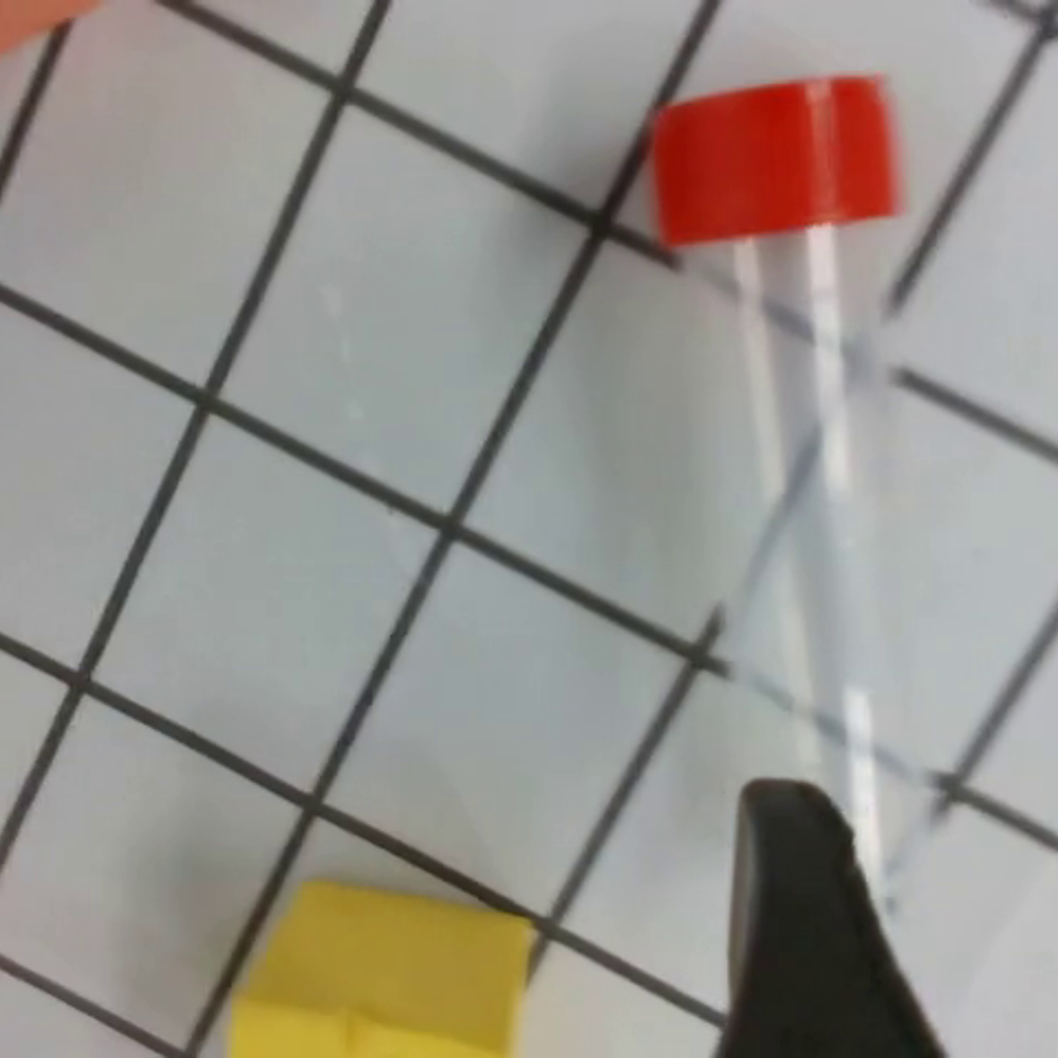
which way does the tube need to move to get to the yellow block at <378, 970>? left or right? left
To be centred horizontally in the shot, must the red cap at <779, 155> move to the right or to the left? left
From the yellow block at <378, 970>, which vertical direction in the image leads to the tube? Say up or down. up
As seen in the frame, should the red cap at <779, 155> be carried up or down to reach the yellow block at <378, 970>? down
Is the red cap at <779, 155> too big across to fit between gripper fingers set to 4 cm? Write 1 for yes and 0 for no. 0
